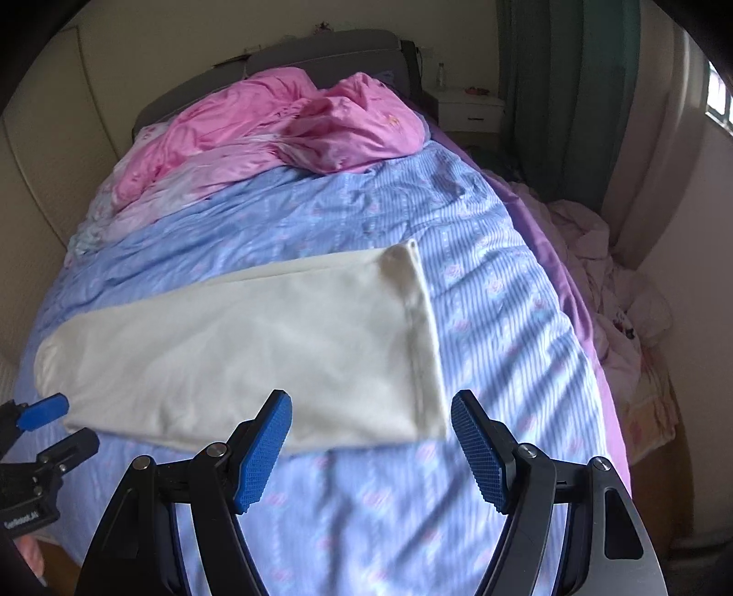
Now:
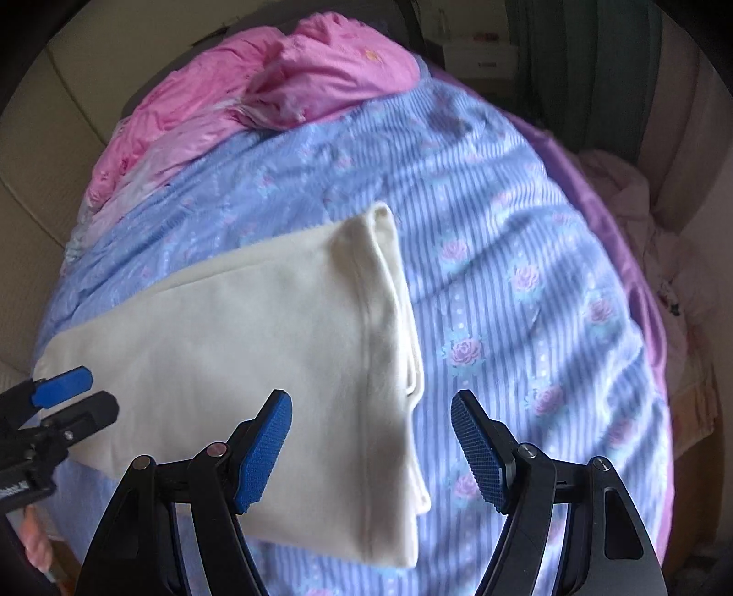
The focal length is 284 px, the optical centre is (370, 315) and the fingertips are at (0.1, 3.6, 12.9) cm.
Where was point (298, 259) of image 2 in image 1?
[358, 268]
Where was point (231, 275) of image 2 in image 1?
[301, 275]
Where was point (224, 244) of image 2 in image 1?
[281, 255]
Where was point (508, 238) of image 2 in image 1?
[485, 265]
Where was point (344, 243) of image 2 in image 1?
[391, 261]
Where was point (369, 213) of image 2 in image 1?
[408, 243]
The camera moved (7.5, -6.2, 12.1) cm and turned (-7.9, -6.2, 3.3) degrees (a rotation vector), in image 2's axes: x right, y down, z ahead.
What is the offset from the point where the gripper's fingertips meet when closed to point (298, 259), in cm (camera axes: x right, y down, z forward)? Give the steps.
In image 1: (358, 268)
Lens distortion: small
Corrected for the turn = (358, 268) rotated by (7.9, 6.2, -3.3) degrees = (385, 226)
Shift in x = 385 − 298 = 87 px
Pixels from centre = 385 − 370 = 15 px
Depth = (focal length × move right − pixels from centre × move ahead) / shift = (284 × 7.5 − 15 × 12.1) / 87 = (2130 − 181.5) / 87 = 1948.5 / 87 = 22.4 cm
Right of the camera ≈ -5.8 cm
Down from the camera ≈ -4.6 cm
Offset = (right, down, depth) − fingertips = (-5.8, -4.6, 22.4) − (0.1, 3.6, 12.9) = (-5.9, -8.2, 9.5) cm
Would the fingertips close on that exact spot? no
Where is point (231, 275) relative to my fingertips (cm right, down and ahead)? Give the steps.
In image 1: (301, 275)
Lens distortion: too large to triangulate
Estimated depth ≈ 24.5 cm
Right of the camera ≈ -13.1 cm
Down from the camera ≈ -3.8 cm
Offset = (right, down, depth) − fingertips = (-13.1, -3.8, 24.5) − (0.1, 3.6, 12.9) = (-13.2, -7.4, 11.6) cm
Would the fingertips close on that exact spot? no
